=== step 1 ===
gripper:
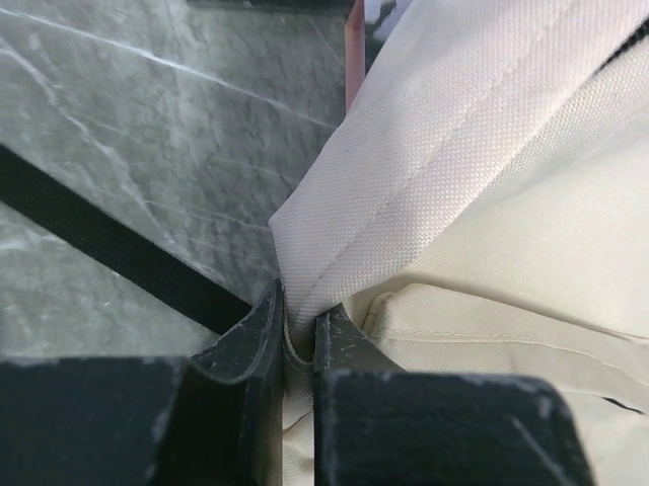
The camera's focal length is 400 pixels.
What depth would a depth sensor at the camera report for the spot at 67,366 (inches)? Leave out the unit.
1.3

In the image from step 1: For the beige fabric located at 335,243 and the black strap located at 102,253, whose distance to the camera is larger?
black strap

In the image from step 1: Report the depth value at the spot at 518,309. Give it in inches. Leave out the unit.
7.3

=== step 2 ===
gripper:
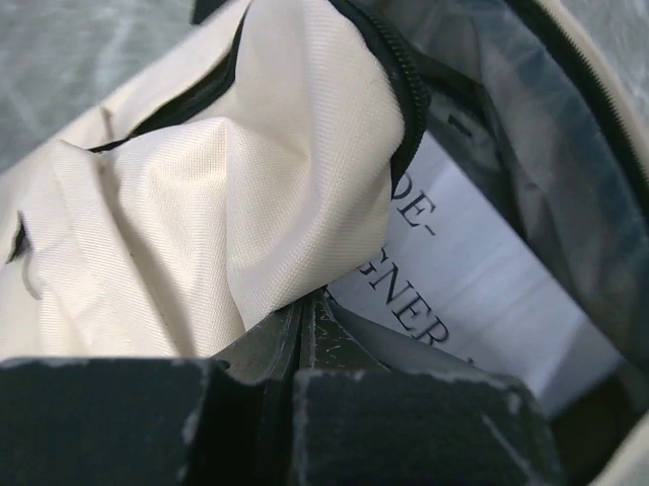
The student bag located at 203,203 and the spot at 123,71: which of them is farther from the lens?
spot at 123,71

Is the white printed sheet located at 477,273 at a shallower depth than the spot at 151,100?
Yep.

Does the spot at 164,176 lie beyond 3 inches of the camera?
Yep.

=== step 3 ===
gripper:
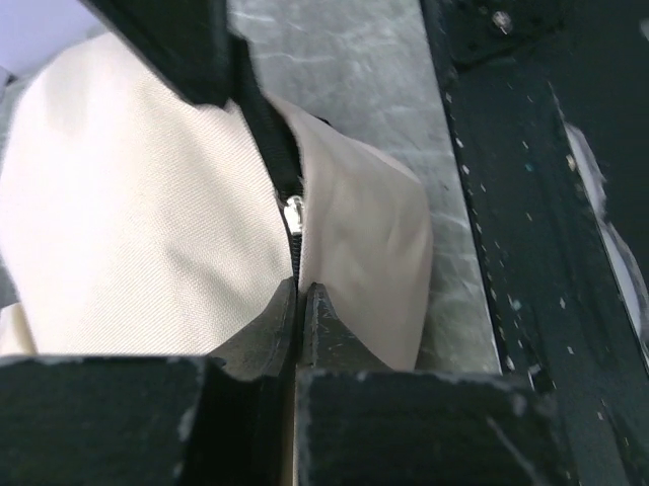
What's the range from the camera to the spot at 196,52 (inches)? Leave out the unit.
4.1

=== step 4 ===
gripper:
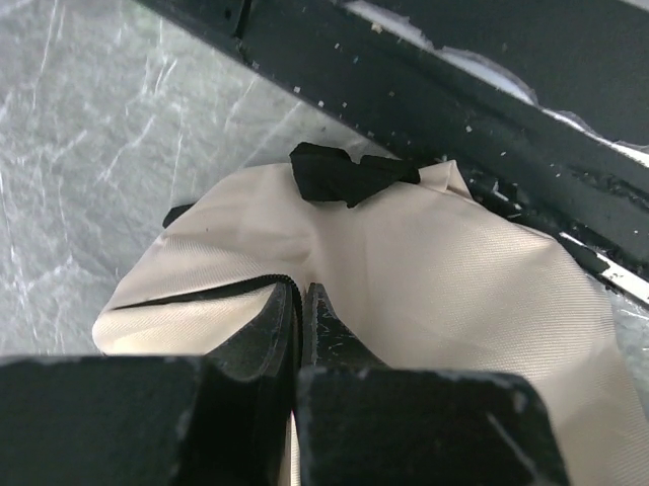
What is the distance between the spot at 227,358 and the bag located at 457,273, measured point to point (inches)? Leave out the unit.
7.0

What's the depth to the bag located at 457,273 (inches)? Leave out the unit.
8.9

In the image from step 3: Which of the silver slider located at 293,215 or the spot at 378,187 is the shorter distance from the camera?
silver slider located at 293,215

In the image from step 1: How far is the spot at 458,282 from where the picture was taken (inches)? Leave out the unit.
7.2

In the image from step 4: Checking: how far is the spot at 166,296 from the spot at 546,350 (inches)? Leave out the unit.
7.7

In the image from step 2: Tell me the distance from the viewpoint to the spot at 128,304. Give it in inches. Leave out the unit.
7.2

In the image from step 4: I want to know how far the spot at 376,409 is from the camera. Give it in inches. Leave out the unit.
1.2

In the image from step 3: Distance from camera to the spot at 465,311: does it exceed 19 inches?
Nope.

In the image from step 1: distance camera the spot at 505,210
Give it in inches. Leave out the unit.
7.4

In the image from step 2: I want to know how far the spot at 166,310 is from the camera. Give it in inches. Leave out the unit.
7.2

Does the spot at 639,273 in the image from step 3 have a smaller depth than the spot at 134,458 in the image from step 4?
Nope.

